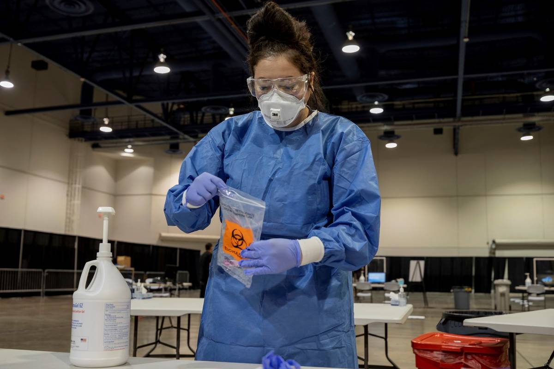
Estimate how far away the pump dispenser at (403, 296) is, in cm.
468.0
